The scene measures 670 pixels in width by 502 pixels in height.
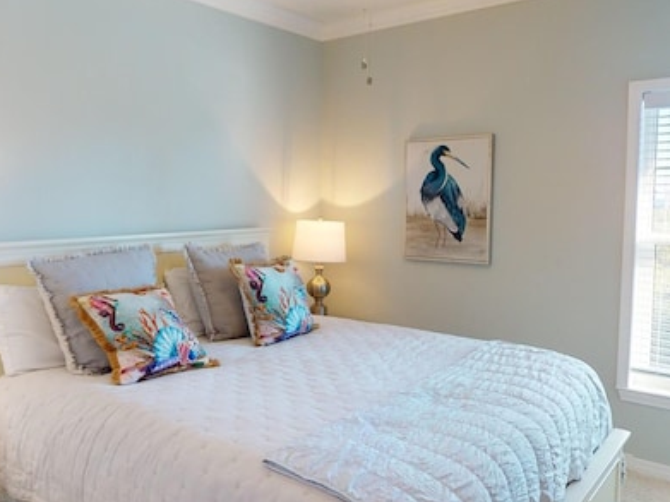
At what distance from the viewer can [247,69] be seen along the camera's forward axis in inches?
151

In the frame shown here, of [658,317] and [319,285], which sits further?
[319,285]

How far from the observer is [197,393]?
2.12m

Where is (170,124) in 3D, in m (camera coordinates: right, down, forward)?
(-0.95, -0.73, 3.37)

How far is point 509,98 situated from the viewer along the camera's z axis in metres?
3.68

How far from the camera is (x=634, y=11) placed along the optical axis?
3.27m

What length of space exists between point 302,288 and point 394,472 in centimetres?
170

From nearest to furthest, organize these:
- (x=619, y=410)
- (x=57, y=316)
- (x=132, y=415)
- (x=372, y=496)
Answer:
(x=372, y=496), (x=132, y=415), (x=57, y=316), (x=619, y=410)

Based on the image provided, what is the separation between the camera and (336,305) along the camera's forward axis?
4.52m

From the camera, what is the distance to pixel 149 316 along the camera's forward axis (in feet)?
7.76

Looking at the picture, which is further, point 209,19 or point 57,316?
point 209,19

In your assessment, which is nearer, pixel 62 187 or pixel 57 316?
pixel 57 316

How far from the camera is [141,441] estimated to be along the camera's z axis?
180 centimetres

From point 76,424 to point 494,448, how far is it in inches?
52.8

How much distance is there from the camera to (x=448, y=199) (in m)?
3.94

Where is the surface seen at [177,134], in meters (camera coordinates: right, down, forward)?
(-0.92, -0.68, 3.42)

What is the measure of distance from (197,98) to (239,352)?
162 centimetres

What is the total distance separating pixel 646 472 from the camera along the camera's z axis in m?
3.36

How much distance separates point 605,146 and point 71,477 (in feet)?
10.0

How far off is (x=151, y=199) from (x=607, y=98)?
2.55 metres

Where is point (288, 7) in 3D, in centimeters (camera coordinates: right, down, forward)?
(-31, -160, 393)

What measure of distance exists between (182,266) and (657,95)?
105 inches

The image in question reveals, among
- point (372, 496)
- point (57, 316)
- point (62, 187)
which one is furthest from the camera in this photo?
point (62, 187)
